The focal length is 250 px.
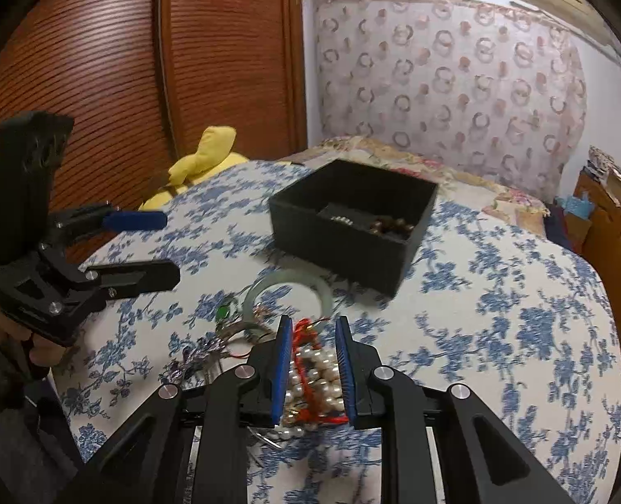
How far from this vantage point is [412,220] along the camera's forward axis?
269 millimetres

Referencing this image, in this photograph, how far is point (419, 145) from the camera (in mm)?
1803

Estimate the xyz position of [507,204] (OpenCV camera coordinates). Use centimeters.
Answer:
(91.1, -23.3, 89.2)

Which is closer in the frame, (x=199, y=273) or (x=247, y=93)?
(x=199, y=273)

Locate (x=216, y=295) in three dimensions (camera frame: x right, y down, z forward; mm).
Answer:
(-83, 38, 210)

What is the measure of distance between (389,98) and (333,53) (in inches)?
25.34

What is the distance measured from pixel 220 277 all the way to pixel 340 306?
115mm

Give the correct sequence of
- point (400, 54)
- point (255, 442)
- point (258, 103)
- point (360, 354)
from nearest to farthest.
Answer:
1. point (360, 354)
2. point (255, 442)
3. point (258, 103)
4. point (400, 54)

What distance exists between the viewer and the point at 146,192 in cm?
57.5

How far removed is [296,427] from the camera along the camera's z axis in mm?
122

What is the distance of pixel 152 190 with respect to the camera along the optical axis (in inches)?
22.41

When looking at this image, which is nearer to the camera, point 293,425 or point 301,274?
point 293,425

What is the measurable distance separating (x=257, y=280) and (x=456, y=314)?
0.176 meters

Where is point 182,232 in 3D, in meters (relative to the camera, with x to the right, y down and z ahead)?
(-0.165, -0.026, 0.295)

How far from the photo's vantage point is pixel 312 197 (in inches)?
10.96

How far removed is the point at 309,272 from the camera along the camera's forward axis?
0.748 feet

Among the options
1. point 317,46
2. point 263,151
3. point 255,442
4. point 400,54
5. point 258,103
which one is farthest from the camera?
point 317,46

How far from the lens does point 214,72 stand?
760mm

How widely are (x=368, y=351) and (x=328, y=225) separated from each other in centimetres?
11.9

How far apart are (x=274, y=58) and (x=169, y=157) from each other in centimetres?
72.3

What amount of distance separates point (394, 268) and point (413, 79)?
6.678 feet

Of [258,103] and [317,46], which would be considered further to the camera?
[317,46]

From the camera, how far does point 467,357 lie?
14.7cm
